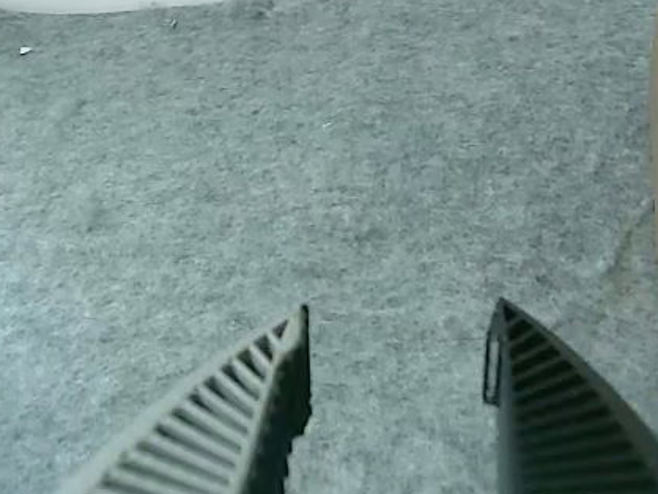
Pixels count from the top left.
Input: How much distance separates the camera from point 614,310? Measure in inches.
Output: Close to 9.5 inches.
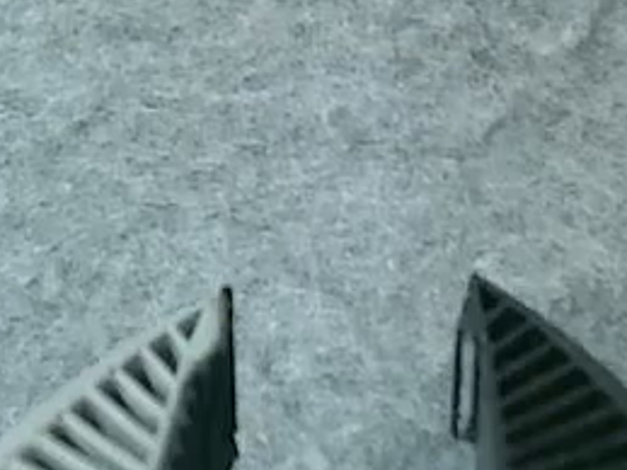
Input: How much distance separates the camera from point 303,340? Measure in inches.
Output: Close to 8.8 inches.
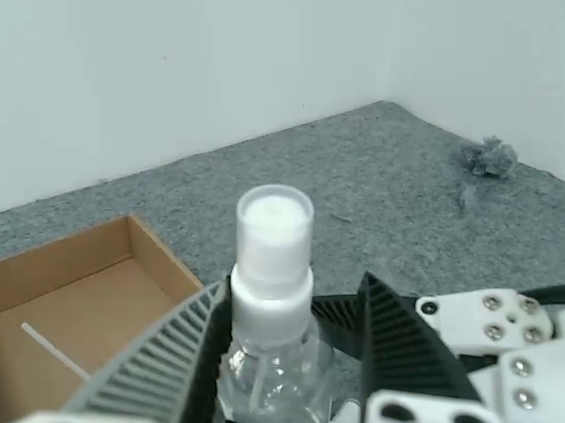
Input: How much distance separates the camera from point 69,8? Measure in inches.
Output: Close to 15.6 inches.
